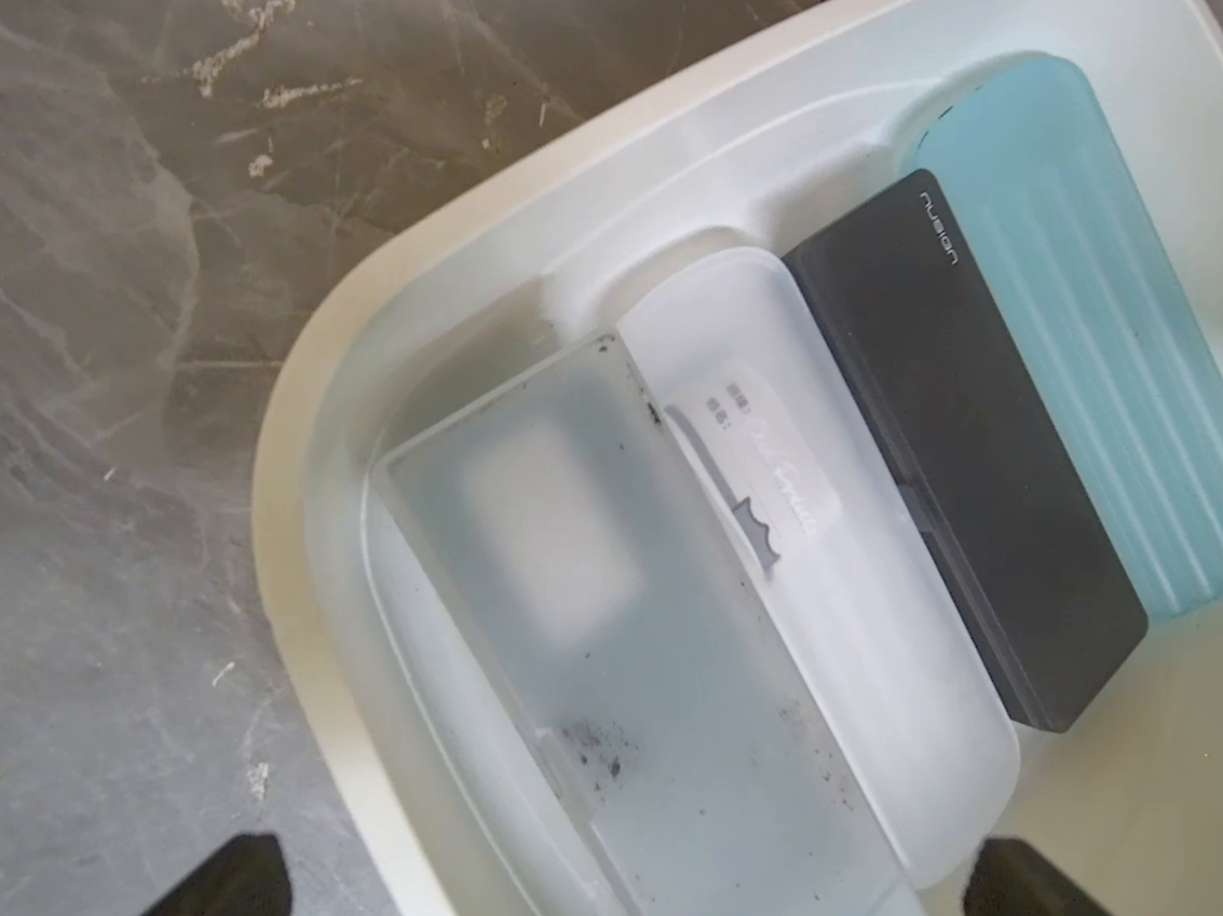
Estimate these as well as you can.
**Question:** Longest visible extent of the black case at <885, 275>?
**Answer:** approx. 19.7 cm

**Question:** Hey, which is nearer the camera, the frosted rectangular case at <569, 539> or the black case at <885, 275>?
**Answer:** the frosted rectangular case

